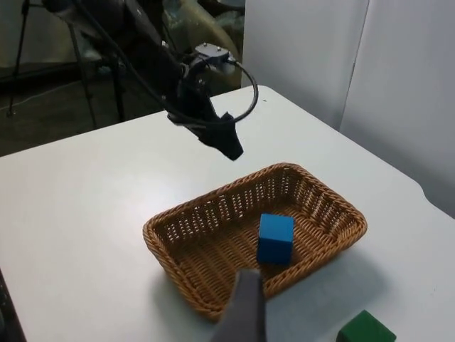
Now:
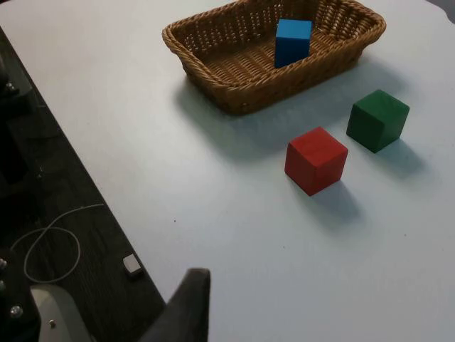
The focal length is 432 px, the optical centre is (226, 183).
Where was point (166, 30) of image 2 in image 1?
[147, 226]
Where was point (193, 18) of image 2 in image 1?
[175, 210]
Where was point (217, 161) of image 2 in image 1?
out of view
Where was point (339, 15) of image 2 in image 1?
[319, 202]
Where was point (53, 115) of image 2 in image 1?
[20, 322]
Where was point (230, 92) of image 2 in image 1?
[212, 316]
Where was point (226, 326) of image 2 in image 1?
out of view
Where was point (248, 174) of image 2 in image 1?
out of view
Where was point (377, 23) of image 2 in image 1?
[358, 222]
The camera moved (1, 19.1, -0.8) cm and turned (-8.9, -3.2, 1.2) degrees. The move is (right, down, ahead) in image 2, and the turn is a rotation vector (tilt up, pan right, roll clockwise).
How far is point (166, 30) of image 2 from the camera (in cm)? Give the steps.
Same point in image 1: (147, 226)
Lens distortion: small
Without the rotation = (147, 226) rotated by (8.9, 3.2, -1.2) degrees = (172, 160)
Parallax in y = 160 - 30 = 130 px
Pixels from centre = 160 - 183 = -23 px
Depth = (focal length × move down - pixels from centre × move ahead) / parallax = (432 × 19.1 - (-23) × (-0.8)) / 130 = (8251.2 - 18.4) / 130 = 8232.8 / 130 = 63.3 cm
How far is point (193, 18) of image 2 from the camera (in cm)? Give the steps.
Same point in image 1: (175, 210)
Lens distortion: small
Without the rotation = (175, 210) rotated by (8.9, 3.2, -1.2) degrees = (199, 144)
Parallax in y = 144 - 18 = 126 px
Pixels from centre = 144 - 183 = -39 px
Depth = (focal length × move down - pixels from centre × move ahead) / parallax = (432 × 19.1 - (-39) × (-0.8)) / 126 = (8251.2 - 31.2) / 126 = 8220 / 126 = 65.2 cm
